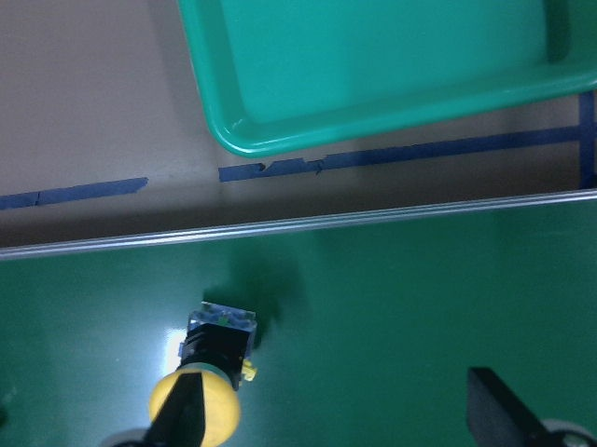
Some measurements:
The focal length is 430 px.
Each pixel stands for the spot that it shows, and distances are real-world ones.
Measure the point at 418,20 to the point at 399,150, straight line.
8.2 cm

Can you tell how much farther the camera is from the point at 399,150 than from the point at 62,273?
4.7 cm

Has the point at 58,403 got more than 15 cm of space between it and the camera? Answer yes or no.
Yes

